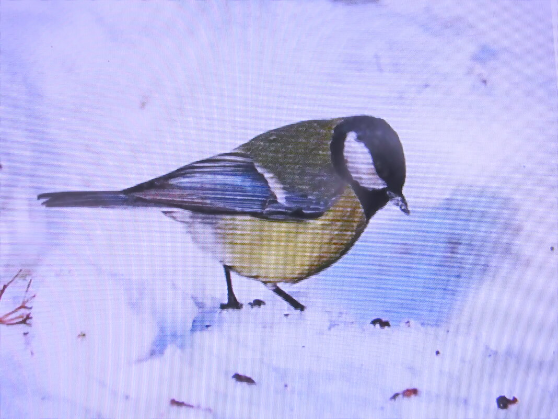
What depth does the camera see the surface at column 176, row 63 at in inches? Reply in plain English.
It's about 8.9 inches away.

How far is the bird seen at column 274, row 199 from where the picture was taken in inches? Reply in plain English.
Around 8.5 inches.

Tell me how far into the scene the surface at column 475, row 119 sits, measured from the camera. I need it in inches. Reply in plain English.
8.9 inches from the camera.

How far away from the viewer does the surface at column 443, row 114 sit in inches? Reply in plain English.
Approximately 8.9 inches.

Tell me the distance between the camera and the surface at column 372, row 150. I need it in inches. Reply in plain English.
It's roughly 8.8 inches from the lens.

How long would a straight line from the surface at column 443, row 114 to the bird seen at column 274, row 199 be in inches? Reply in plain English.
Estimated: 2.8 inches.

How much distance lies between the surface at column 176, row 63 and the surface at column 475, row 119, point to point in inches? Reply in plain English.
Just about 4.5 inches.

